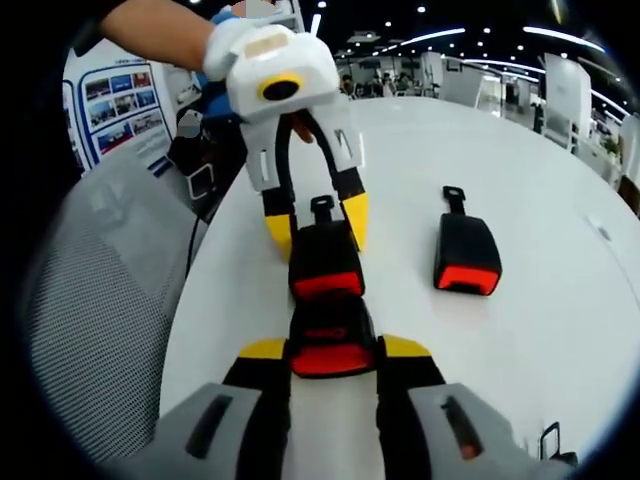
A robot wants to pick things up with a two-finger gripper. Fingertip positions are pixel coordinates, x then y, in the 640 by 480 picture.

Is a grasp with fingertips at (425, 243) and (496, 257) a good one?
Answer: Yes

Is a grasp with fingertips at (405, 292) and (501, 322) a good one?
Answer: No

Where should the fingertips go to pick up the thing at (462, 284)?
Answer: [[428, 228], [503, 291]]

